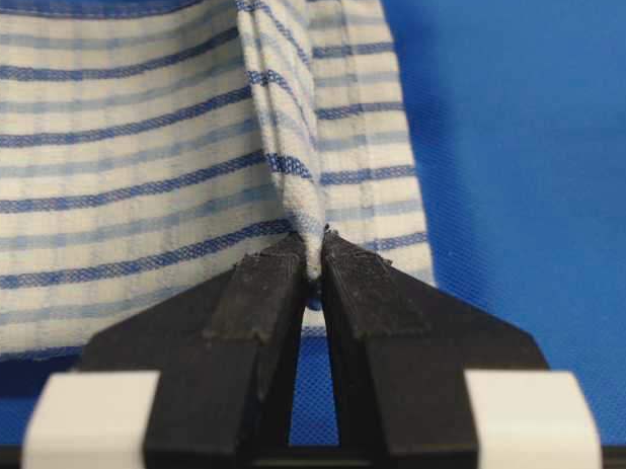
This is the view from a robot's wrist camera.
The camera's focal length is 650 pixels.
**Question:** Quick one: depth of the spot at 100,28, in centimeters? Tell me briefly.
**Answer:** 25 cm from the camera.

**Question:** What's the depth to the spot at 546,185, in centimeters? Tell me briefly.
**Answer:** The depth is 22 cm.

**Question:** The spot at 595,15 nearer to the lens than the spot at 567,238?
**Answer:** No

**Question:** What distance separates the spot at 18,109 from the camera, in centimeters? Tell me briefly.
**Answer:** That's 23 cm.

